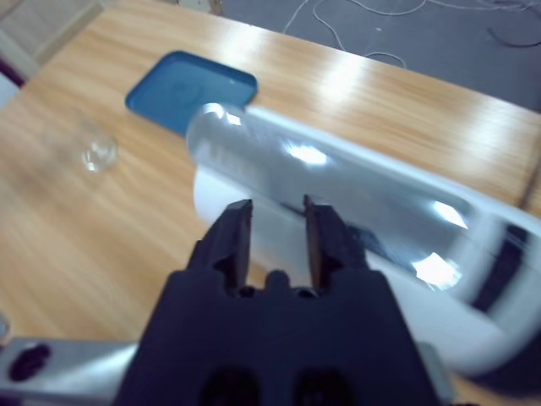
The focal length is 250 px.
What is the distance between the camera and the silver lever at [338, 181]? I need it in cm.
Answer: The camera is 13.3 centimeters from the silver lever at [338, 181].
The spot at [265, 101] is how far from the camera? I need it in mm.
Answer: It's roughly 451 millimeters from the lens.
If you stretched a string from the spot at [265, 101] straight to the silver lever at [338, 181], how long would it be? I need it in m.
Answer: Estimated: 0.372 meters.
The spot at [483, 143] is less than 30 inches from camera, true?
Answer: Yes.
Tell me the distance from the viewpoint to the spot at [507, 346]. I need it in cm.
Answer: The spot at [507, 346] sits about 10.9 centimeters away.
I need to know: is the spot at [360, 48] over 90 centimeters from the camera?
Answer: Yes.
